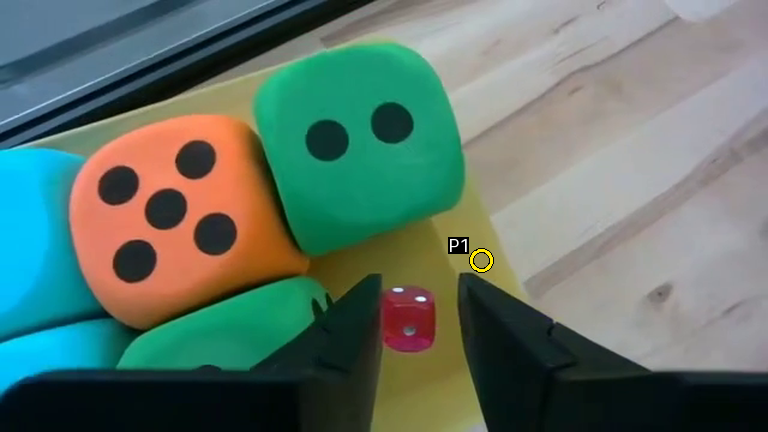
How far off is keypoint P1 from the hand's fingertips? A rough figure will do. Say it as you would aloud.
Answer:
Thirteen centimetres
